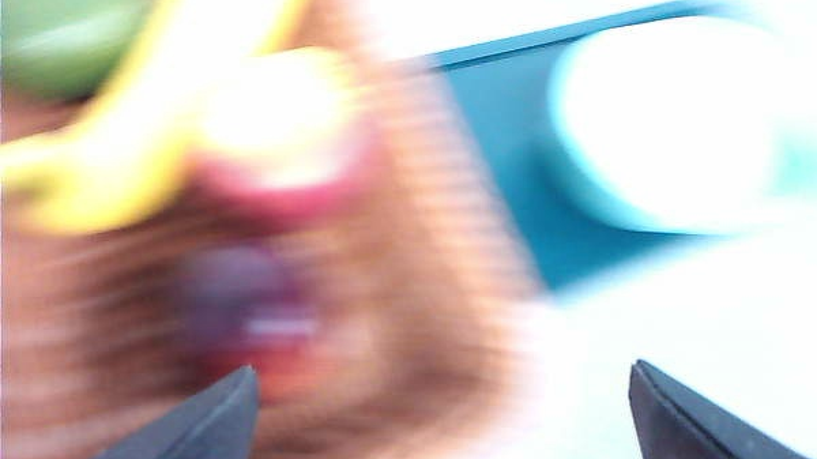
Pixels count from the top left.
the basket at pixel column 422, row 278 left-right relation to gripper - left
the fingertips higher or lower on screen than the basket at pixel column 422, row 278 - lower
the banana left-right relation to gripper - left
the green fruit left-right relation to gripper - left
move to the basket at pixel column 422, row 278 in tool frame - 1.1 cm to the left, 4.3 cm down, 14.3 cm forward
